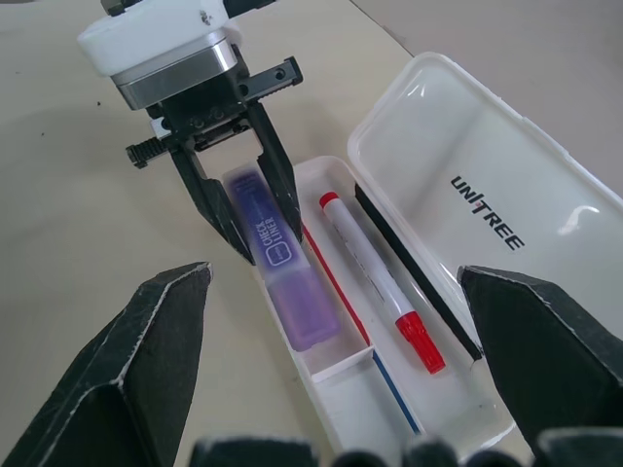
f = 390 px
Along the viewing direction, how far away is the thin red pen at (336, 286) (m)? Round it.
0.22 m.
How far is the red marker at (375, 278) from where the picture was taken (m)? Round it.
0.23 m.
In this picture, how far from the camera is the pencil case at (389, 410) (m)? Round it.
0.19 m.
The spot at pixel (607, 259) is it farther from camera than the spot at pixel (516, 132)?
No.
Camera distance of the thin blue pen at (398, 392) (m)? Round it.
0.19 m.
